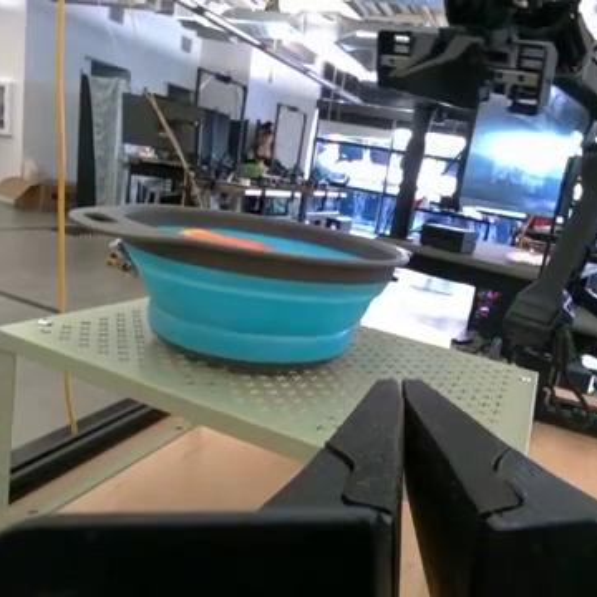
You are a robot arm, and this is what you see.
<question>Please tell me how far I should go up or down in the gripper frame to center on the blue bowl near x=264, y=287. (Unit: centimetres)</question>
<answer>down 3.6</answer>
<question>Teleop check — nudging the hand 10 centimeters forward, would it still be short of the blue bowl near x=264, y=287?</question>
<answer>Yes.</answer>
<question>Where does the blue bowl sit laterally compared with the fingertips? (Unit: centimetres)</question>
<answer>left 5.6</answer>
